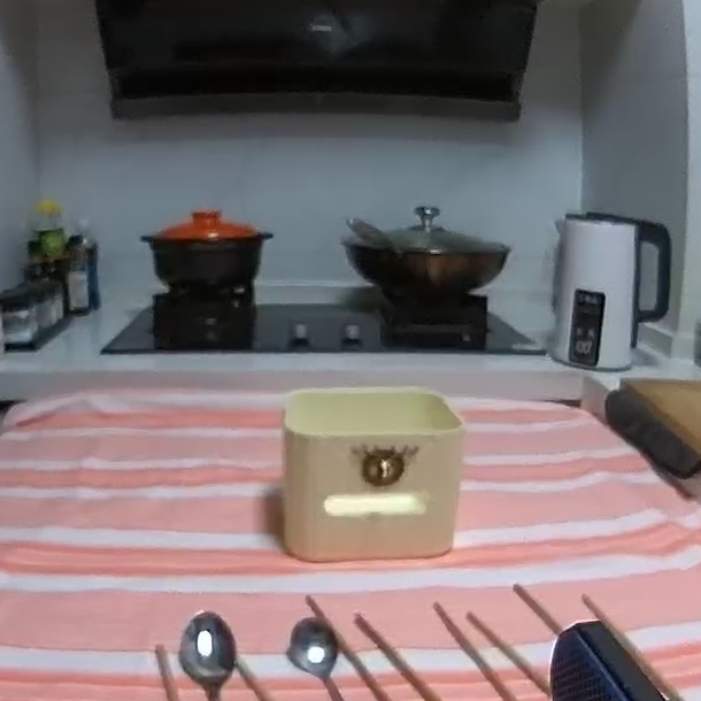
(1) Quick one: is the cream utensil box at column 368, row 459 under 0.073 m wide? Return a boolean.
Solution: false
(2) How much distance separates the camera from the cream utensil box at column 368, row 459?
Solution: 0.615 m
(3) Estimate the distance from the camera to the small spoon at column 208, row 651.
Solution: 0.501 m
